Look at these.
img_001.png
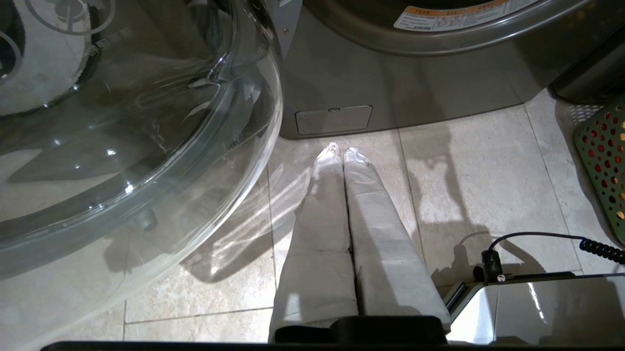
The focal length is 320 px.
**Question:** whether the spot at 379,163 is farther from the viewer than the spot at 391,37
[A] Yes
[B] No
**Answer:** A

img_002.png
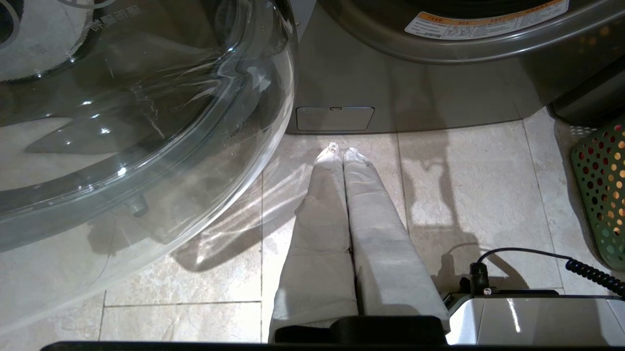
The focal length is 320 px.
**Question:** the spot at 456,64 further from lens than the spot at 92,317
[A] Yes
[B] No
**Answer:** B

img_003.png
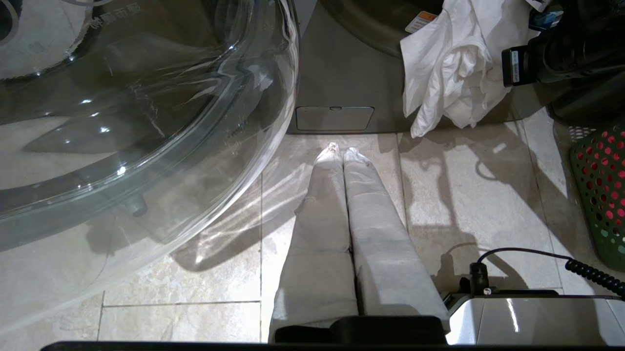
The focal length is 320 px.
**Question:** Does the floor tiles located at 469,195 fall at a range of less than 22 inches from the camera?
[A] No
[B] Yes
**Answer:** A

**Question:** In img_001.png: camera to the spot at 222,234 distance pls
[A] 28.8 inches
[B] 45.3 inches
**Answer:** A

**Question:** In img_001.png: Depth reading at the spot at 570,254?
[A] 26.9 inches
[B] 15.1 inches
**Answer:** A

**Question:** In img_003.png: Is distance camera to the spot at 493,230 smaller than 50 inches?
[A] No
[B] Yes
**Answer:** B

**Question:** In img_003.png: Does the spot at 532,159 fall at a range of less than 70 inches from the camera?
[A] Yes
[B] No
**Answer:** A

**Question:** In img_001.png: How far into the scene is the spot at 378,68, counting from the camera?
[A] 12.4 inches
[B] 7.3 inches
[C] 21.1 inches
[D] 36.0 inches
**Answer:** C

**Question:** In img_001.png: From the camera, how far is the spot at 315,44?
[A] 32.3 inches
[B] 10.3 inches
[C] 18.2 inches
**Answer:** C

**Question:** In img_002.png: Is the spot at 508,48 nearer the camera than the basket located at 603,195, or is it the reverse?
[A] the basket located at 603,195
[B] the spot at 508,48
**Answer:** B

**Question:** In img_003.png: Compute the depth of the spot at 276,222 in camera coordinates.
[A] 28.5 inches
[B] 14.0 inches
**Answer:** A

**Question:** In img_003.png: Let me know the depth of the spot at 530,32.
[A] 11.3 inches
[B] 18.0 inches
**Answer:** B

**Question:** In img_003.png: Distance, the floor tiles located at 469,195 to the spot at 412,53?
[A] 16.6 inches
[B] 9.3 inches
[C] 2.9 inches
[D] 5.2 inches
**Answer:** A

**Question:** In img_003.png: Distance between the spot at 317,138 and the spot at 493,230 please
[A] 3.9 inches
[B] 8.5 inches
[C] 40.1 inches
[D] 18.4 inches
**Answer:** D

